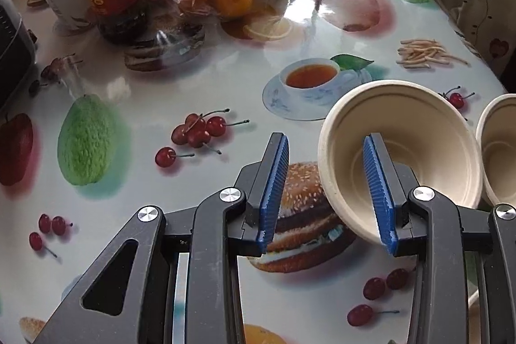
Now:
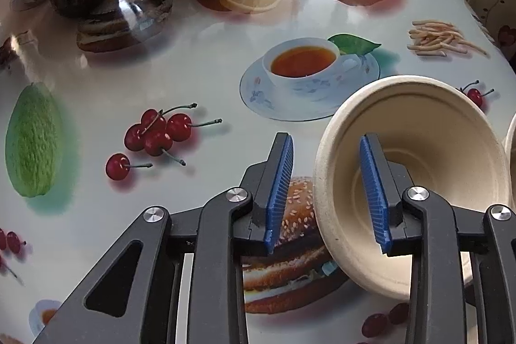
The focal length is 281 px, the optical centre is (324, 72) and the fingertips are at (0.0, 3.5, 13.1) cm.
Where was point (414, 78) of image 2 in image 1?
[394, 81]
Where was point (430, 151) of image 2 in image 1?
[413, 141]
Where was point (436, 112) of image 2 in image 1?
[415, 108]
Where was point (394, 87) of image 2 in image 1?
[377, 89]
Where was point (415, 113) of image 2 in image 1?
[398, 110]
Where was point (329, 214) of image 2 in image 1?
[333, 192]
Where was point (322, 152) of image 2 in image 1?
[322, 143]
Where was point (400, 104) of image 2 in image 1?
[383, 102]
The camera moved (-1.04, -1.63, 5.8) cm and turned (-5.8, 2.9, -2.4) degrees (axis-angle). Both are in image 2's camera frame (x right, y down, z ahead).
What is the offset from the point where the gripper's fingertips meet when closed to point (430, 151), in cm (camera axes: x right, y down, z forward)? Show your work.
In image 1: (413, 141)
Lens distortion: large, but it has little effect on this depth
With the camera's turn undone = (413, 141) rotated by (5.8, -2.9, 2.4) degrees = (394, 114)
Disparity in y = 114 - 151 = -37 px
Pixels from centre = 114 - 72 = 42 px
Depth = (focal length × move down - pixels from centre × move ahead) / disparity = (281 × (-1.63) - 42 × 5.8) / (-37) = (-458.03 - 243.6) / (-37) = -701.63 / (-37) = 19.0 cm
Right of the camera ≈ 7.7 cm
Down from the camera ≈ 5.8 cm
Offset = (right, down, depth) - fingertips = (7.7, 5.8, 19.0) - (0.0, 3.5, 13.1) = (7.7, 2.3, 5.9) cm
Between the fingers? no
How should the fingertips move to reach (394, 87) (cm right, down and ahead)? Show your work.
In image 1: (377, 89)
Lens distortion: small
With the camera's turn undone = (377, 89) rotated by (5.8, -2.9, 2.4) degrees = (362, 62)
Disparity in x = 362 - 394 = -32 px
Pixels from centre = 362 - 324 = 38 px
Depth = (focal length × move right - pixels from centre × move ahead) / disparity = (281 × (-1.04) - 38 × 5.8) / (-32) = (-292.24 - 220.4) / (-32) = -512.64 / (-32) = 16.0 cm
Right of the camera = (x - centre x) × depth / focal length = (394 - 324) × 16.0 / 281 = 4.0 cm
Down from the camera = (y - centre y) × depth / focal length = (87 - 72) × 16.0 / 281 = 0.9 cm
Offset = (right, down, depth) - fingertips = (4.0, 0.9, 16.0) - (0.0, 3.5, 13.1) = (4.0, -2.6, 2.9) cm
Between the fingers? no
